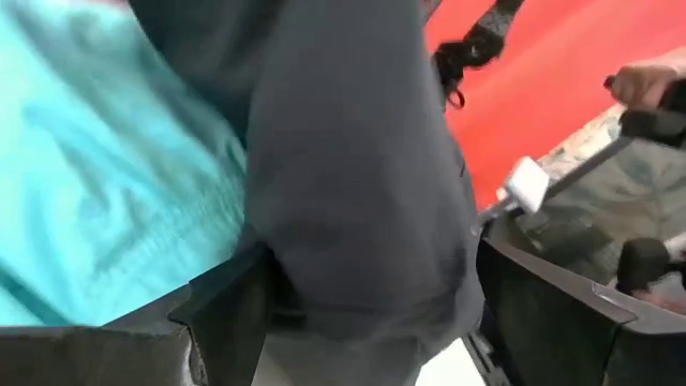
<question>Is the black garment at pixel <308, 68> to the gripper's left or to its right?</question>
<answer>I'd say left.</answer>
